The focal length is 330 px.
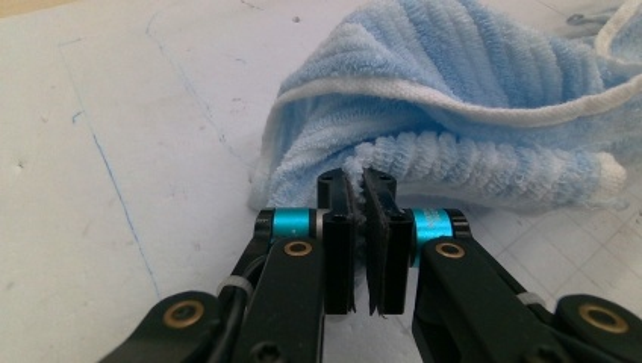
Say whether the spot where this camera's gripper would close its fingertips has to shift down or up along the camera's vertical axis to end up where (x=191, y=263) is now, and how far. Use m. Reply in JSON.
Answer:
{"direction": "down", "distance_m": 0.026}

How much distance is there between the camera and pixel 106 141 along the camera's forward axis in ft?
0.536

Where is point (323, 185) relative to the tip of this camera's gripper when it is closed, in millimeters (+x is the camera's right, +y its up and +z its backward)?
(-9, 6, 16)

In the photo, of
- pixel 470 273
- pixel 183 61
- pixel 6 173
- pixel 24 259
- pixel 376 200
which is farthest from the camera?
pixel 183 61

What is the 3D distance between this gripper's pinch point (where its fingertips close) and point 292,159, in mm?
25

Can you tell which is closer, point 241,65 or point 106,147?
point 106,147

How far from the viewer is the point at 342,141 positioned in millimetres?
112

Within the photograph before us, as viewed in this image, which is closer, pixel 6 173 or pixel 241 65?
pixel 6 173

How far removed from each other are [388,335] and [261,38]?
191 mm

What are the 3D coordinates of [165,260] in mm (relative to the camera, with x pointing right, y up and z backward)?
(-63, -32, -132)

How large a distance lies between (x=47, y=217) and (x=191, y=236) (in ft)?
0.206

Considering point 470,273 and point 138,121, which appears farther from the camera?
point 138,121

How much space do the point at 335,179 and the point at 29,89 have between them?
0.626 feet

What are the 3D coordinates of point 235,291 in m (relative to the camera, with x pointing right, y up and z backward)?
(-0.017, -0.021, -0.064)

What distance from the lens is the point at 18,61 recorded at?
192 mm

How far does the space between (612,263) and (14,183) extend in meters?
0.268

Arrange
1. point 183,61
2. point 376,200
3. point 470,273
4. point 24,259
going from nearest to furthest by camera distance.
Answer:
point 470,273 → point 376,200 → point 24,259 → point 183,61

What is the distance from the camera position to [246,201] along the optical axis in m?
0.149

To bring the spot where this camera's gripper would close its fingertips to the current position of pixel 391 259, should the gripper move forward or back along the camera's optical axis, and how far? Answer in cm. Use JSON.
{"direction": "back", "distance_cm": 3.5}

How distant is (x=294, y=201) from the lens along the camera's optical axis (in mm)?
113

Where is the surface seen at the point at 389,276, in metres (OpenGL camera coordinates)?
(0.017, -0.023, -0.080)

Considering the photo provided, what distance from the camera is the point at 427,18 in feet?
0.363

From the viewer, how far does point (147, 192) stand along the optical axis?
0.149 metres

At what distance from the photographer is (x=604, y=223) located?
0.503ft

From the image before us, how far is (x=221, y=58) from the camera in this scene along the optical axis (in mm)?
204

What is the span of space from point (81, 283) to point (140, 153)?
0.209ft
